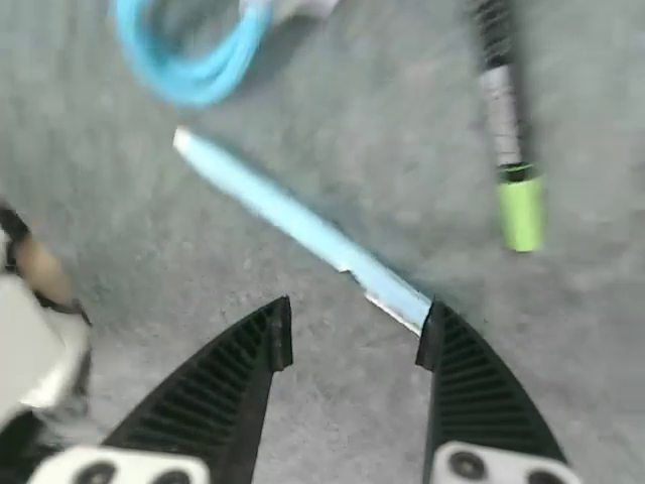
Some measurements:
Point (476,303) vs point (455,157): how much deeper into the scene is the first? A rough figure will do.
23 mm
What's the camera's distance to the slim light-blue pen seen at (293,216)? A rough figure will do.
169 mm
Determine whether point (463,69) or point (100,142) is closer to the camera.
Point (463,69)
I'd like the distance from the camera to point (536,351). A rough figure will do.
181 mm
